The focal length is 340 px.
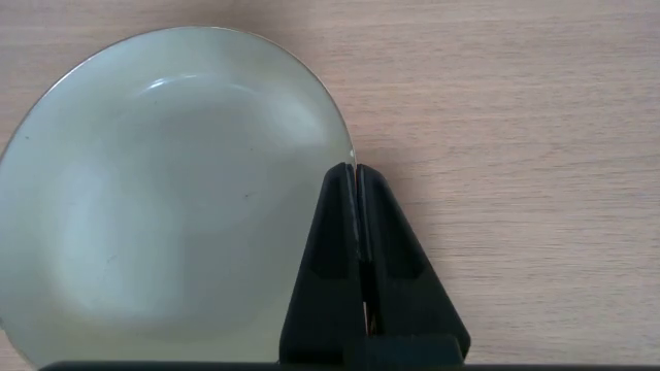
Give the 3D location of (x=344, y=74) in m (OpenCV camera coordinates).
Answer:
(0.008, -0.056, 0.171)

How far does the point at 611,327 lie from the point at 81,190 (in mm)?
241

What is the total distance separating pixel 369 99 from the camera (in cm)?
16.7

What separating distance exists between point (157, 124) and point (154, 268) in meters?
0.070

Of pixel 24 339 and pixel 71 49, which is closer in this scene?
pixel 24 339

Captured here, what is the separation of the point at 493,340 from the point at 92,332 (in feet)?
0.553

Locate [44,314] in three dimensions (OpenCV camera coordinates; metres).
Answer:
(-0.119, 0.054, 0.142)

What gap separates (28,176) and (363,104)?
6.24 inches

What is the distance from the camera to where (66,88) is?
15.7cm

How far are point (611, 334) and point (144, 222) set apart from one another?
209mm

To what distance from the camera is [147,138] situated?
168 millimetres

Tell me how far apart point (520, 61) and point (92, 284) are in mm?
228

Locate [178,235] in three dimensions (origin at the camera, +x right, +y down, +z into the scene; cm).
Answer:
(-7.1, 2.4, 16.2)

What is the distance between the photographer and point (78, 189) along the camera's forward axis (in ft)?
0.533

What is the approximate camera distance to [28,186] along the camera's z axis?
0.154 m

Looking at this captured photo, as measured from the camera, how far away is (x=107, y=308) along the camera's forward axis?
15.1cm

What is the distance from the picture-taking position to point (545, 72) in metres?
0.165

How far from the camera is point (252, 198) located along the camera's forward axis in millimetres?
161

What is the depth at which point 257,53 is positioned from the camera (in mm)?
152
